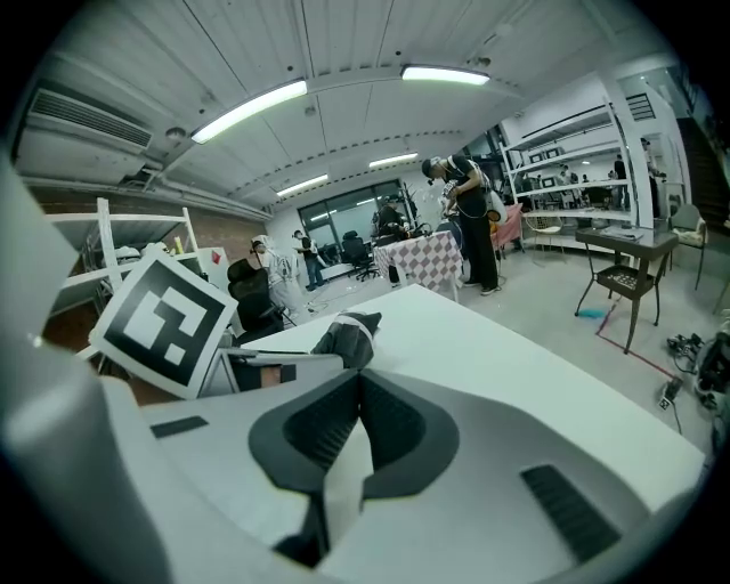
### Compare the surface at (478, 294) with the umbrella at (348, 339): which one is closer to the camera?
The umbrella at (348, 339) is nearer the lens.

### For this image, determine the depth of the surface at (237, 276). (Unit: m) No need to be exact.
That's 1.6 metres.

### I need to know which of the surface at (280, 222) and the surface at (416, 331) is farther from the camera.
My answer is the surface at (280, 222).

